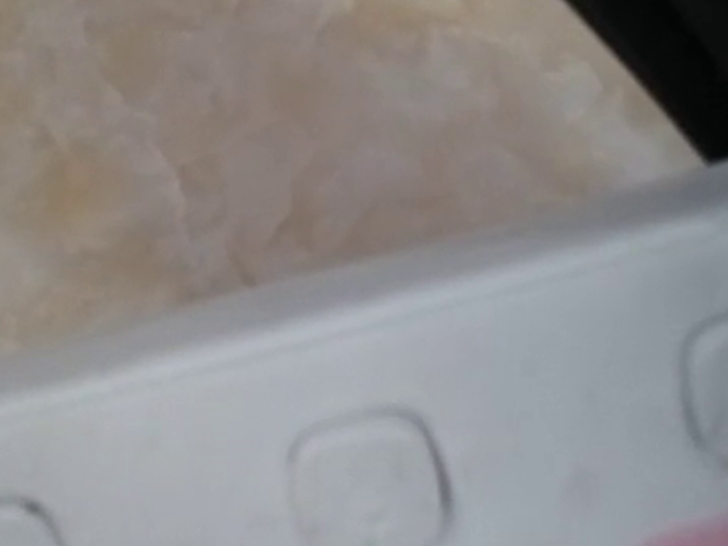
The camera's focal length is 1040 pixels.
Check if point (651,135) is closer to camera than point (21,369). No.
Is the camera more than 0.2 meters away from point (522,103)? Yes.
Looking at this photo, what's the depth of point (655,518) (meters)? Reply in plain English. Point (655,518) appears at a camera distance of 0.107 meters.
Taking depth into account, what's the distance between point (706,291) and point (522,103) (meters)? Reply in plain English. In the real scene, point (706,291) and point (522,103) are separated by 0.182 meters, point to point.
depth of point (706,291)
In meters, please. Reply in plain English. The photo places point (706,291) at a depth of 0.104 meters.
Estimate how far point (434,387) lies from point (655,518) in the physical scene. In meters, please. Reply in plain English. The estimated distance from point (434,387) to point (655,518) is 0.028 meters.
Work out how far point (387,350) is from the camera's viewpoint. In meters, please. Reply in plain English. The distance from the camera to point (387,350) is 0.105 meters.
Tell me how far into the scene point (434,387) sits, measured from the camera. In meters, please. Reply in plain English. Point (434,387) is at a depth of 0.105 meters.
